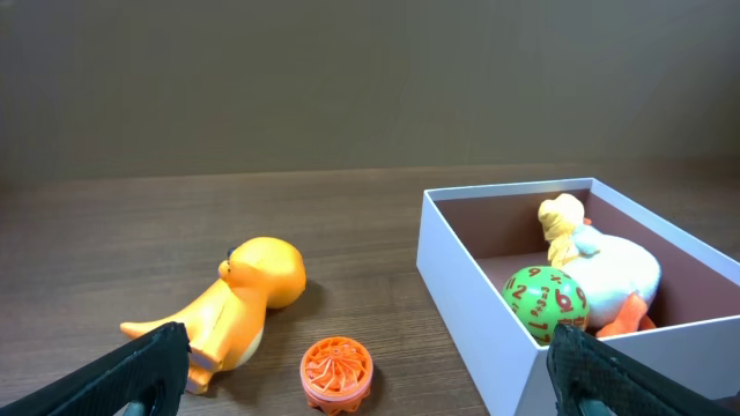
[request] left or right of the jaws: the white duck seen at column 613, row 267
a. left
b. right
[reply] b
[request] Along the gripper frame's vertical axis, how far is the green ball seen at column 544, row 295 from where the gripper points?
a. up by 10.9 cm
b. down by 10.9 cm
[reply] b
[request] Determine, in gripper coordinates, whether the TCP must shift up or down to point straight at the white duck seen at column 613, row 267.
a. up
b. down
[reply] b
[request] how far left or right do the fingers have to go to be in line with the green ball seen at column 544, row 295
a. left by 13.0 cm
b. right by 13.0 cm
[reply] b
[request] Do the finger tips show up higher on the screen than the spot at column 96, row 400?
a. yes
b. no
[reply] a
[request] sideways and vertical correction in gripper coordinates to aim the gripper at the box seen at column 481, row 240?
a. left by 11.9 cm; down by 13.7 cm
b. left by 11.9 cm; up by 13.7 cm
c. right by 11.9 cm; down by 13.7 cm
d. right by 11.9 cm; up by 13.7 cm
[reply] c
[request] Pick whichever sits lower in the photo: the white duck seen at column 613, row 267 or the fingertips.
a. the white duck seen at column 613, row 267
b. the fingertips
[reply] b
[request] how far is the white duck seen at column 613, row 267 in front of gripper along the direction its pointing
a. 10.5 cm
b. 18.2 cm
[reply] b
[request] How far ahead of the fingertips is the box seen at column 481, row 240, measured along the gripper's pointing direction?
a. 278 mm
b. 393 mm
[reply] a
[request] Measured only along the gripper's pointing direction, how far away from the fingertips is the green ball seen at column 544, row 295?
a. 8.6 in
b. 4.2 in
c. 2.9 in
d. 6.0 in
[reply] d
